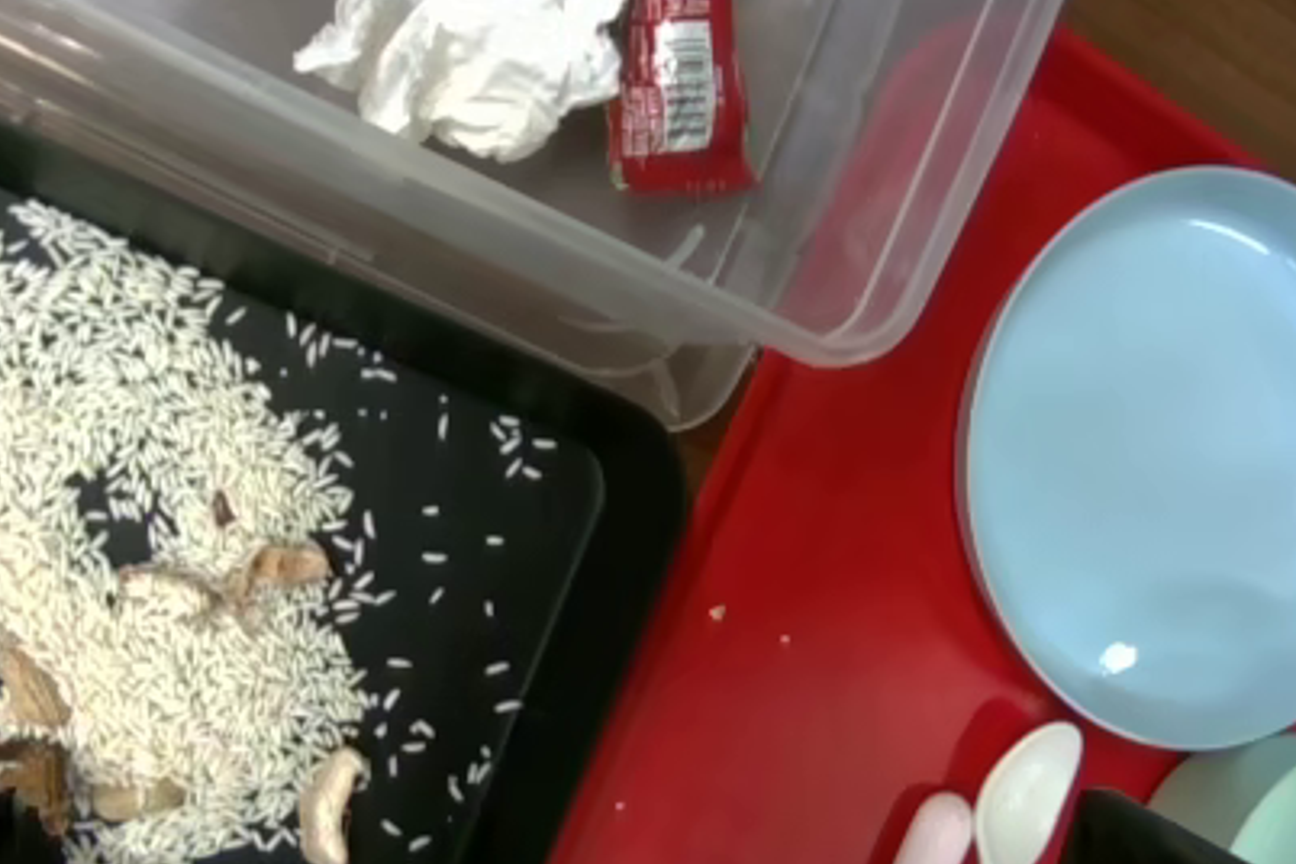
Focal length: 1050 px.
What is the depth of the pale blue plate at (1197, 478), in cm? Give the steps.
Physical span ≈ 18.9 cm
Edges: (1173, 747), (1231, 169)
Span in the image = √((1231 − 1173)² + (747 − 169)²) = 581 px
Depth = focal length × physical span ÷ span in the image = 1050 × 18.9 ÷ 581 = 34.2 cm
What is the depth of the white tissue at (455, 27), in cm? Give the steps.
Physical span ≈ 6.9 cm
Edges: (327, 27), (607, 27)
Span in the image = 607 − 327 = 280 px
Depth = focal length × physical span ÷ span in the image = 1050 × 6.9 ÷ 280 = 25.9 cm
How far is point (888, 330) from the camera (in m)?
0.208
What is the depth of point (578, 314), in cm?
29.8
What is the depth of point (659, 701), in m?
0.309
